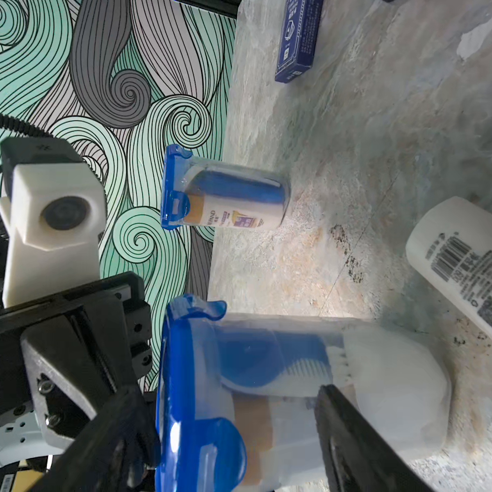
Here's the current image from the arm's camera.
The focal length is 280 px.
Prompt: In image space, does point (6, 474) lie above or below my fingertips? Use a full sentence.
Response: In the photo, point (6, 474) is below the fingertips.

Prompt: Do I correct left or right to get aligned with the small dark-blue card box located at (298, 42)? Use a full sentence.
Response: In this image, the small dark-blue card box located at (298, 42) sits on the gripper's right.

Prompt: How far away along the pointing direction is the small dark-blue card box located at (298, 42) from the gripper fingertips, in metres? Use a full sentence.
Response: In the pointing direction, the distance still to close between the jaws and the small dark-blue card box located at (298, 42) is 0.295 m.

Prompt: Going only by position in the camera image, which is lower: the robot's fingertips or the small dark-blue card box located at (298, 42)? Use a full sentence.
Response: In the camera image, the robot's fingertips appear lower than the small dark-blue card box located at (298, 42).

